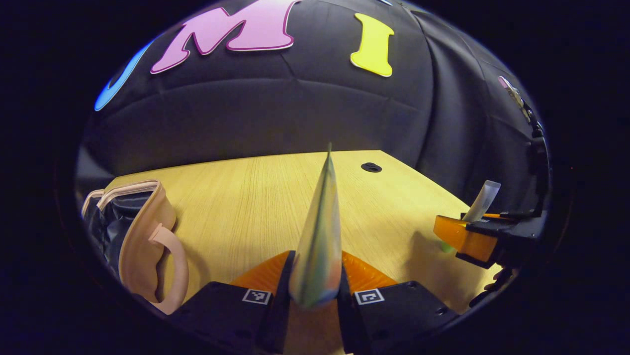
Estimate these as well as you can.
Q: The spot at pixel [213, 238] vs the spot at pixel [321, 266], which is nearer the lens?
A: The spot at pixel [321, 266]
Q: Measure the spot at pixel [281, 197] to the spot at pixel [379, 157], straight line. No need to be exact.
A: 357 mm
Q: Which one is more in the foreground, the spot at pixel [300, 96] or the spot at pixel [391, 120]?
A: The spot at pixel [300, 96]
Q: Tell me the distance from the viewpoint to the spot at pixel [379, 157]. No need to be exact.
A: 480 mm
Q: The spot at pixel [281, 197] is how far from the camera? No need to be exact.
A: 274 mm
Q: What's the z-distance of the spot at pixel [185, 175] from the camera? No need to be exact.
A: 316 mm
